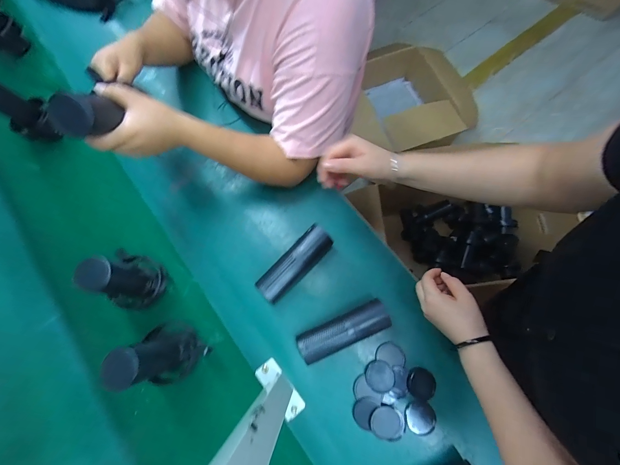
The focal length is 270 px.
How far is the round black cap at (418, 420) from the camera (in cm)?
47.2
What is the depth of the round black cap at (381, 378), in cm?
48.3
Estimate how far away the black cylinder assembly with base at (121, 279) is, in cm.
48.7
